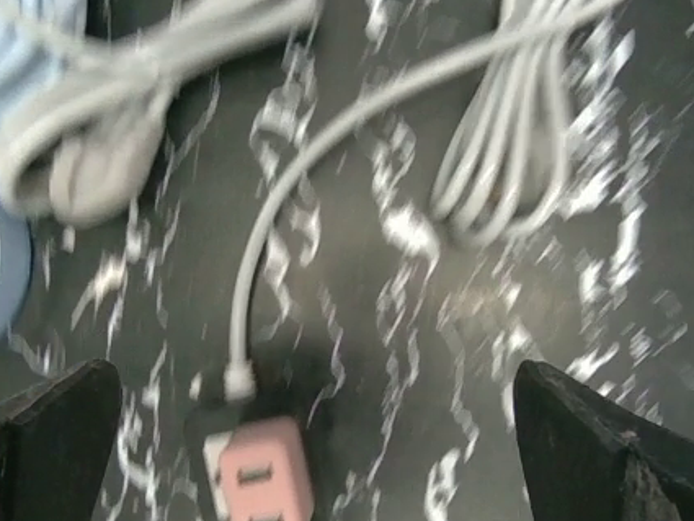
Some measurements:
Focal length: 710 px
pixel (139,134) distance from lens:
30 centimetres
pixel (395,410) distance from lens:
33 centimetres
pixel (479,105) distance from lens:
31 centimetres
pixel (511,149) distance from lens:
30 centimetres
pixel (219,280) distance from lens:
33 centimetres
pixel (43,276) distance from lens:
33 centimetres
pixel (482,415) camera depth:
33 centimetres
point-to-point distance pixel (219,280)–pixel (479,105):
14 centimetres
